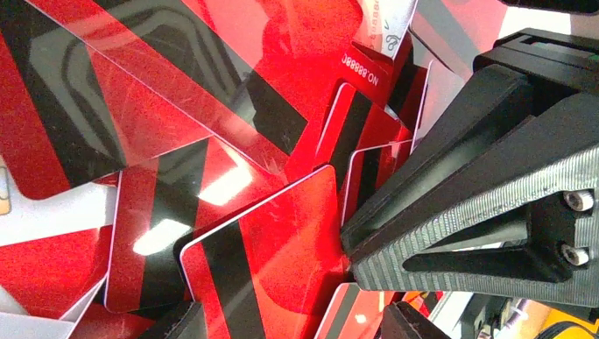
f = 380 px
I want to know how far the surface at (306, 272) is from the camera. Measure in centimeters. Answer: Its depth is about 12 cm.
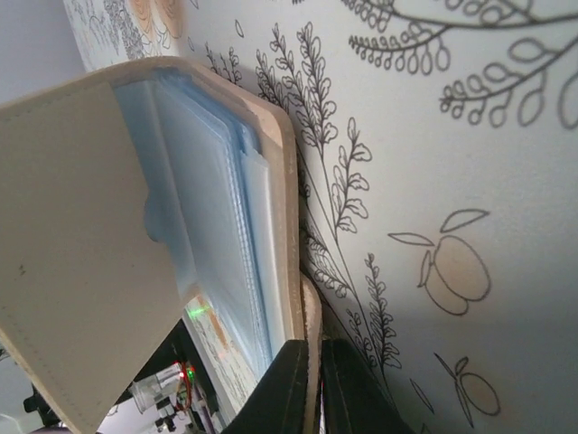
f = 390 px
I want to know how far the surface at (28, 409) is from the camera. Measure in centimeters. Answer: Its depth is about 36 cm.
